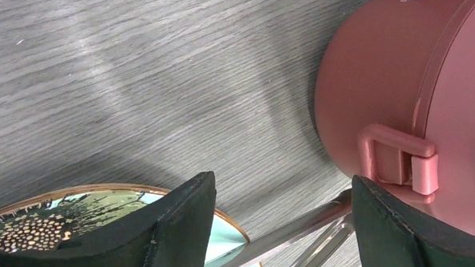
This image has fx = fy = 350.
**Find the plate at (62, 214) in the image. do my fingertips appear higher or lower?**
The fingertips are higher in the image.

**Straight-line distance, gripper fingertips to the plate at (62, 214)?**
The fingertips are 10.3 cm from the plate.

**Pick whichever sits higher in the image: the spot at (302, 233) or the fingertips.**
The fingertips are higher in the image.

